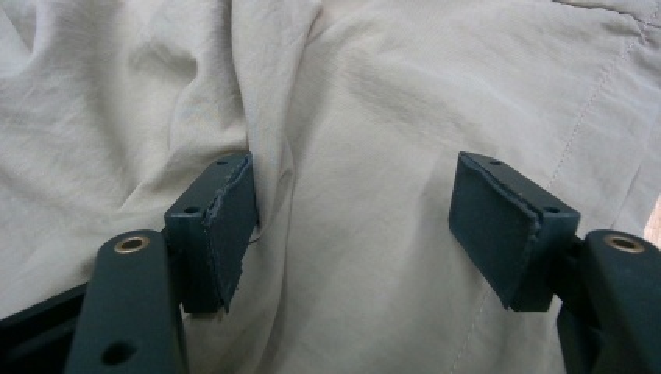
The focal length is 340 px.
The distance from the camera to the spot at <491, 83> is 5 in.
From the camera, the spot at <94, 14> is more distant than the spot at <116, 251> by 3 in.
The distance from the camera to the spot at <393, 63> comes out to 5 in.
